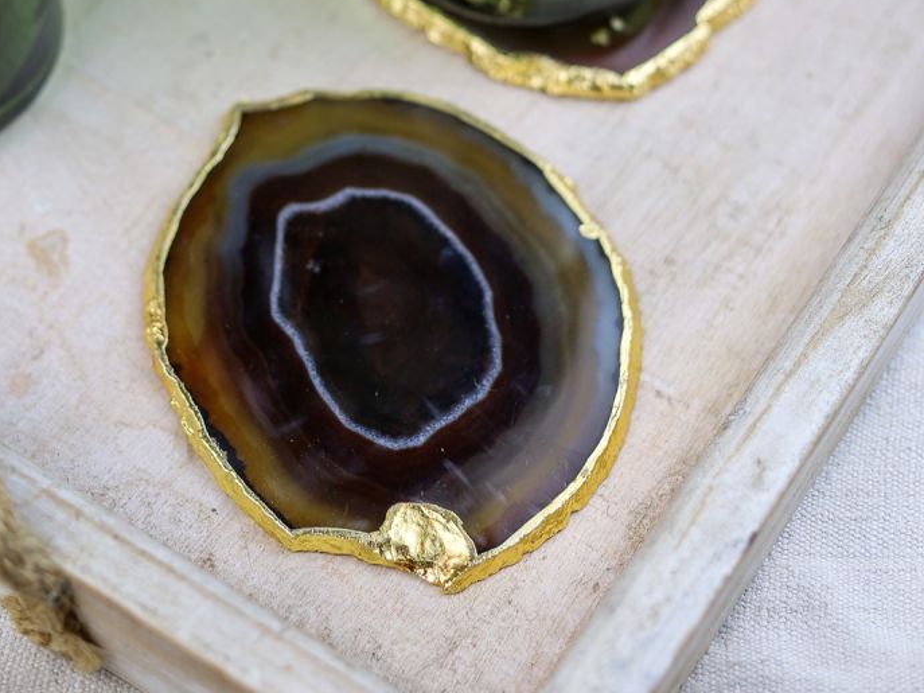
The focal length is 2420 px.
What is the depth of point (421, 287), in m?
0.471
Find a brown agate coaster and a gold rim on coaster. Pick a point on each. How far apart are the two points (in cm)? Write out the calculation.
Brown agate coaster: at (394, 331), depth ≈ 46.6 cm
Gold rim on coaster: at (404, 522), depth ≈ 44.3 cm
Difference in the image plane ≈ 3.3 cm
Depth difference = 46.6 - 44.3 = 2.3 cm
Total distance = √(difference in the image plane² + depth difference²) = √(3.3² + 2.3²) = 4.0 cm
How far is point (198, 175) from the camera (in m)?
0.481
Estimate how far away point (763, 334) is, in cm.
47.2
